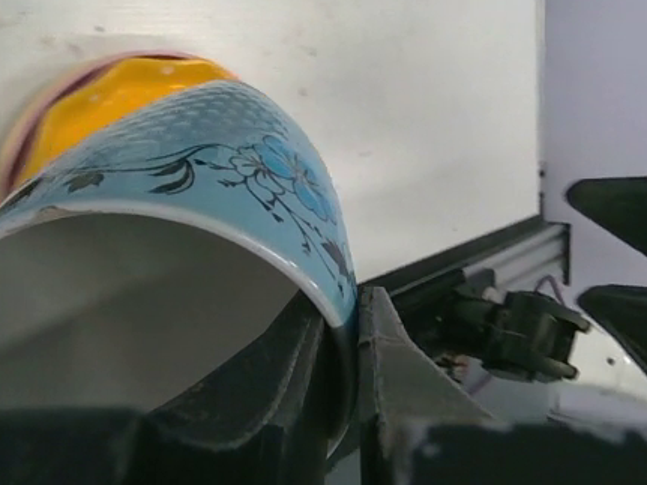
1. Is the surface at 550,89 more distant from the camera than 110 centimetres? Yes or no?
No
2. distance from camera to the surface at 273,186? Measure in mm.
134 millimetres
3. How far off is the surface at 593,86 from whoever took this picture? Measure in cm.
81.8 centimetres
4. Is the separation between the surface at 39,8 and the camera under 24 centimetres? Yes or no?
No
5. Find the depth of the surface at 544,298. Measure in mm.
603 millimetres
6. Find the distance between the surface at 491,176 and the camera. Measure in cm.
74.7 centimetres
